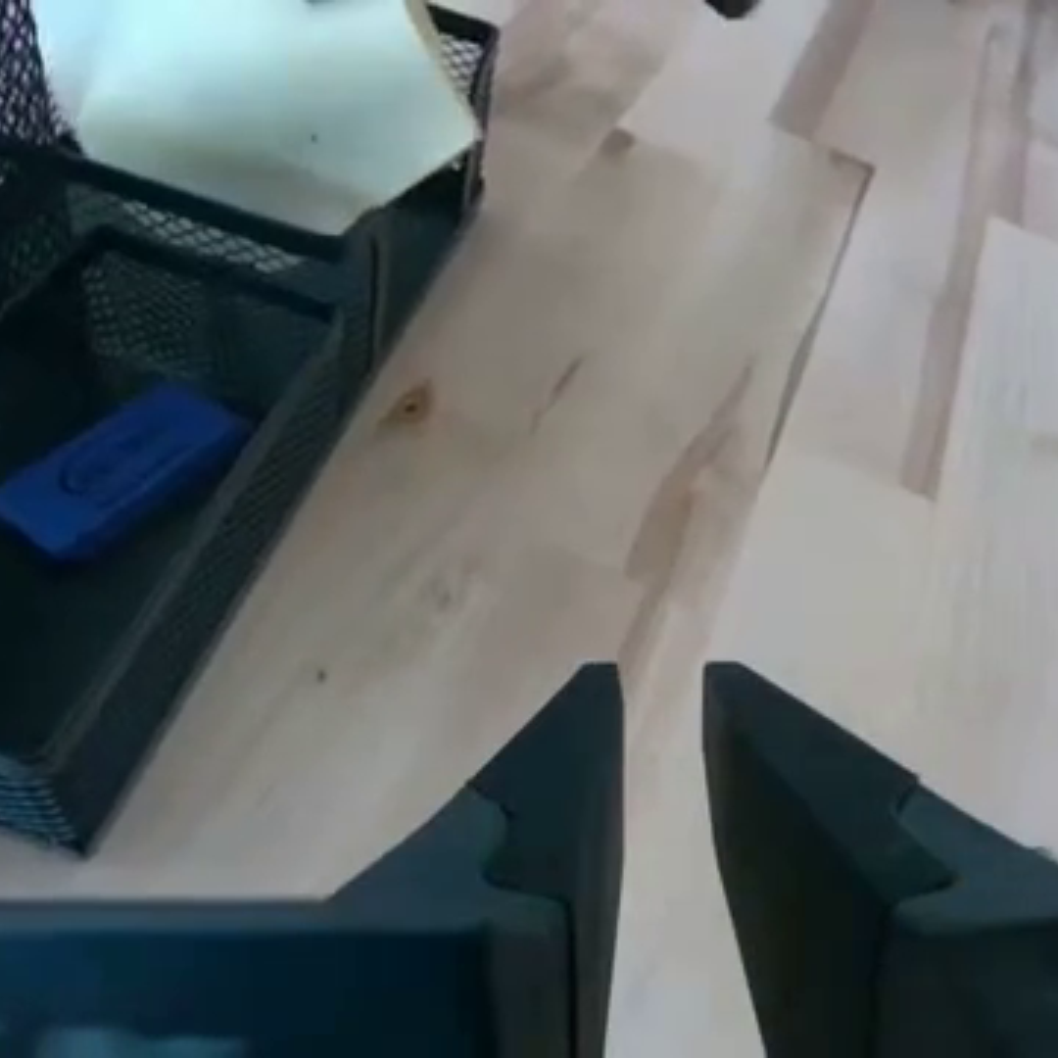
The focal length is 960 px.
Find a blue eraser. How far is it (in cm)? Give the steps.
Location: (83, 495)
Opposite edges: (25, 533), (216, 406)
Size in pixels = sqrt((216 - 25)^2 + (533 - 406)^2) = 229 px
Actual size: about 4.6 cm
Depth = focal length * actual size / size in pixels = 960 * 4.6 / 229 = 19.3 cm
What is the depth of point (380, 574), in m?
0.198
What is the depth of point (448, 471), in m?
0.218
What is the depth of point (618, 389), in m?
0.247
